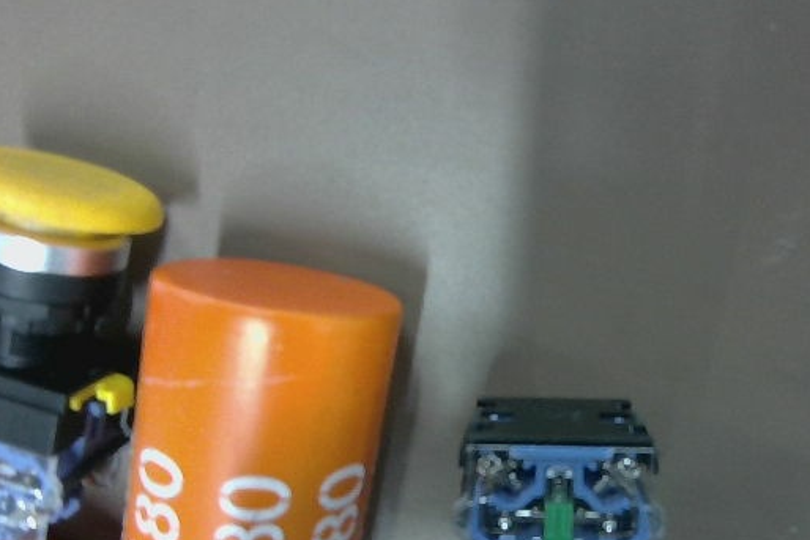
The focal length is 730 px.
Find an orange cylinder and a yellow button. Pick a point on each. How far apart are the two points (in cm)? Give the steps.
Orange cylinder: pixel (254, 490), depth: about 12.9 cm
Yellow button: pixel (57, 222), depth: about 13.1 cm
Offset across the image: about 6.0 cm
Depth offset = 13.1 - 12.9 = 0.2 cm
Total distance = sqrt(offset across the image^2 + depth offset^2) = sqrt(6.0^2 + 0.2^2) = 6.0 cm
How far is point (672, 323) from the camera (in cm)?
16.6
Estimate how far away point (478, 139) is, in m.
0.16
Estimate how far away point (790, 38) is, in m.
0.15
